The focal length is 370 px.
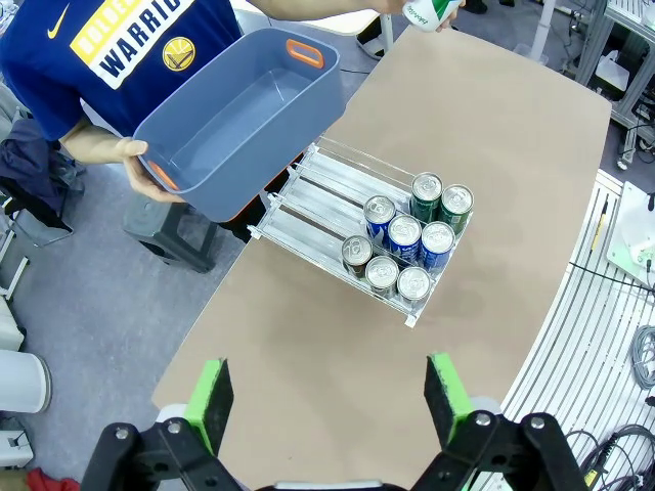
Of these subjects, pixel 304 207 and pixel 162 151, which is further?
pixel 304 207

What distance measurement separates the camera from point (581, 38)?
5.904 ft

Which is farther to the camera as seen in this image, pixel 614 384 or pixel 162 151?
pixel 614 384

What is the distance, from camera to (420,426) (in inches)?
23.41

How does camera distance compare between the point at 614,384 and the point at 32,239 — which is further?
the point at 32,239

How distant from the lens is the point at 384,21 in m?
1.138

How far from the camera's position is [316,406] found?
2.101ft

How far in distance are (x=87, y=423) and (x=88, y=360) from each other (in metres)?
0.373

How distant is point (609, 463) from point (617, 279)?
0.449m

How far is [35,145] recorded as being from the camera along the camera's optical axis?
1.583 metres

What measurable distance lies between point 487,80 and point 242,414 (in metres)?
0.931

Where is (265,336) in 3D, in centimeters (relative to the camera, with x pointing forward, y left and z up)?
(69.9, 12.3, -17.1)

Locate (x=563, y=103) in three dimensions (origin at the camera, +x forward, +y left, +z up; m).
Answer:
(0.721, -0.572, 0.352)

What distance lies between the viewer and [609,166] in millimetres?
1462

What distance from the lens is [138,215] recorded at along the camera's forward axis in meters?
1.446

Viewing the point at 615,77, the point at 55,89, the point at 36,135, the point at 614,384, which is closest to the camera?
the point at 55,89

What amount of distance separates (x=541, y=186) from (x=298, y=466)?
2.437 ft

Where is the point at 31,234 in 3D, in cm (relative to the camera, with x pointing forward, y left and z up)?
(201.2, 211.6, 9.7)

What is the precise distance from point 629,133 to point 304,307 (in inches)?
74.44

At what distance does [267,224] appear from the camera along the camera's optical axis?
765 mm

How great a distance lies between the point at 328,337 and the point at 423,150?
0.433 metres

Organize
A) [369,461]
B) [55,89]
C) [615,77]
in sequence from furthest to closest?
[615,77], [369,461], [55,89]

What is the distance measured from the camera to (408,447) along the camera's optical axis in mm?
586
